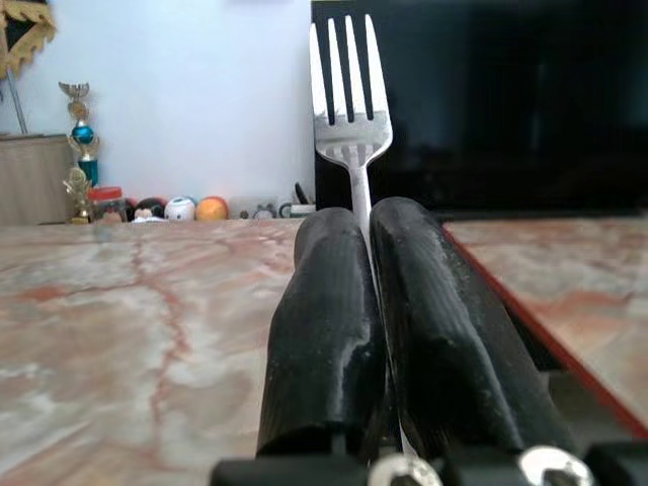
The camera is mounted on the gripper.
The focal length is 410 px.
In the comparison between the silver metal fork at (352, 134) and pixel (257, 224), the closer to the camera is the silver metal fork at (352, 134).
Of pixel (97, 279) and pixel (59, 343), the one sitting further away is pixel (97, 279).
The depth at pixel (563, 264) is 22.2 in.
Of pixel (480, 284) and pixel (154, 213), the camera is farther from pixel (154, 213).
